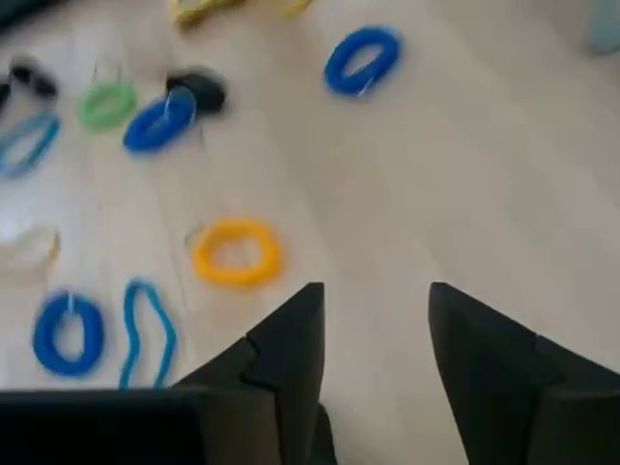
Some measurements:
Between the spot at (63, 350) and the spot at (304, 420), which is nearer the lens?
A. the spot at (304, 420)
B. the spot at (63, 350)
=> A. the spot at (304, 420)
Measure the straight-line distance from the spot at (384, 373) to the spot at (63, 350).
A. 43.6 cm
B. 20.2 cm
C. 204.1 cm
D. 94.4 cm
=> B. 20.2 cm
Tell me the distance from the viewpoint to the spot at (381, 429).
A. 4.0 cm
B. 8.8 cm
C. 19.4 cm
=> C. 19.4 cm
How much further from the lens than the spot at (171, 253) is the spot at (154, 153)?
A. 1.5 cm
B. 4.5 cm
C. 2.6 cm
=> B. 4.5 cm
